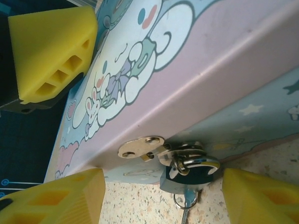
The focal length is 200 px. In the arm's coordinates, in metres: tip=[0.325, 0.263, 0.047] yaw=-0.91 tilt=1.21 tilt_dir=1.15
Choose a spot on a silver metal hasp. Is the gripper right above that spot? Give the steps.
Silver metal hasp: pixel (142, 147)
Where the gripper would land: (172, 179)
Offset right in the picture ≈ 0.015 m, after correcting for the viewing angle (in raw pixels, the point is left of the landing spot)
Offset up in the picture ≈ 0.006 m
Picture right, in the arm's axes = (cos(yaw), sin(yaw)) = (cos(-0.91), sin(-0.91)) = (0.614, -0.790)
Picture up, in the arm's axes = (-sin(yaw), cos(yaw)) = (0.790, 0.614)
Move = offset right × picture right + offset up × picture up = 0.015 × (0.614, -0.790) + 0.006 × (0.790, 0.614) = (0.014, -0.008) m
New position = tip + move = (0.325, 0.263) + (0.014, -0.008) = (0.339, 0.255) m
Length of the move = √(0.014² + (-0.008)²) = 0.016 m
Lined up (within 0.02 m)? 0.016 < 0.02, so yes
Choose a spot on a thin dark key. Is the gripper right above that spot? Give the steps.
Thin dark key: pixel (186, 206)
Where the gripper would land: (172, 179)
Offset right in the picture ≈ -0.025 m, after correcting for the viewing angle (in raw pixels, the point is right of the landing spot)
Offset up in the picture ≈ -0.011 m
Picture right, in the arm's axes = (cos(yaw), sin(yaw)) = (cos(-0.91), sin(-0.91)) = (0.614, -0.790)
Picture up, in the arm's axes = (-sin(yaw), cos(yaw)) = (0.790, 0.614)
Move = offset right × picture right + offset up × picture up = -0.025 × (0.614, -0.790) + (-0.011) × (0.790, 0.614) = (-0.024, 0.013) m
New position = tip + move = (0.325, 0.263) + (-0.024, 0.013) = (0.301, 0.276) m
Length of the move = √((-0.024)² + 0.013²) = 0.027 m
Lined up (within 0.02 m)? 0.027 ≥ 0.02, so no
